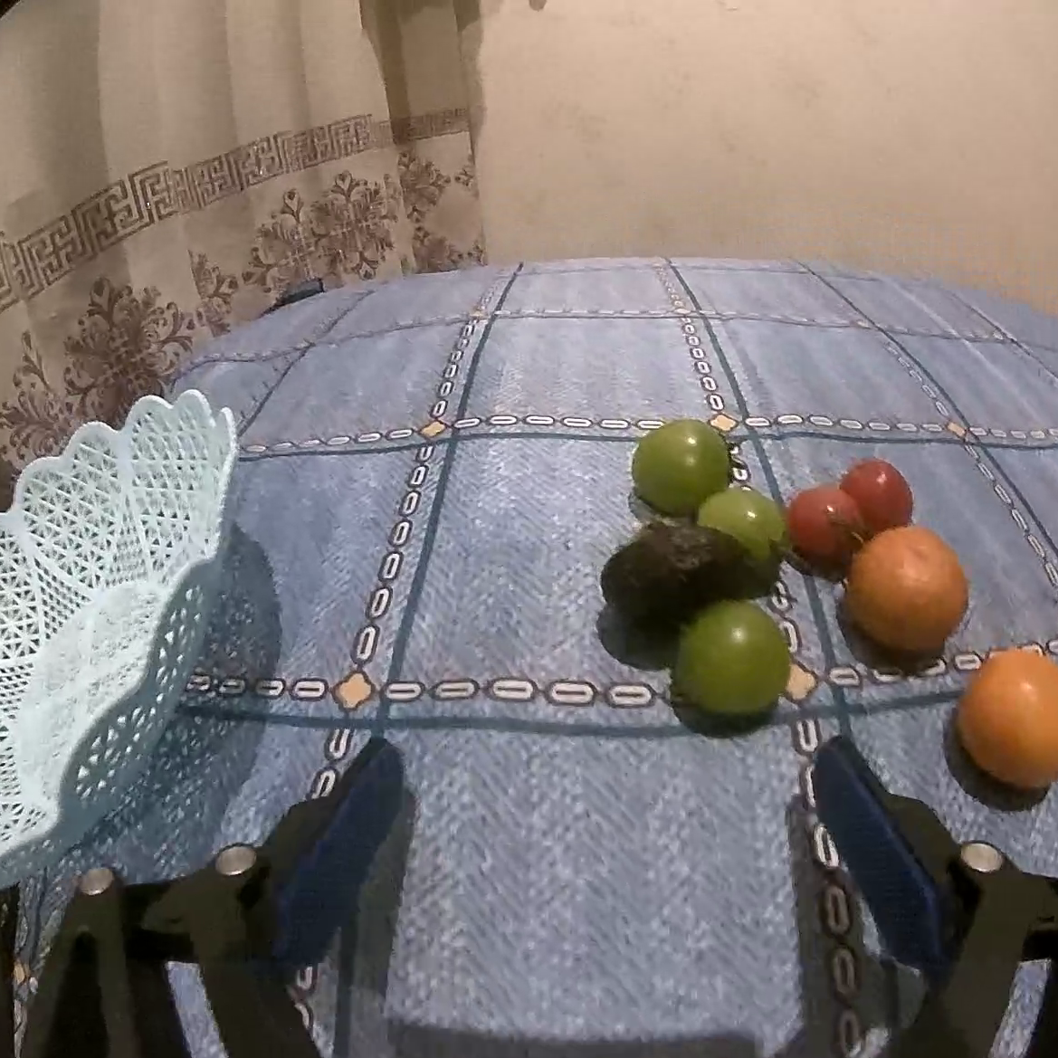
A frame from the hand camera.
Which way, right or left in the camera's view, would the wrinkly dark avocado move if kicked on the side turned away from the orange fruit at <1019, 712>? -> right
If a line-scan sensor read this frame column by column starting from the left edge, which would it capture first, the small round green tomato at <733, 663> or the orange fruit at <1019, 712>? -> the small round green tomato
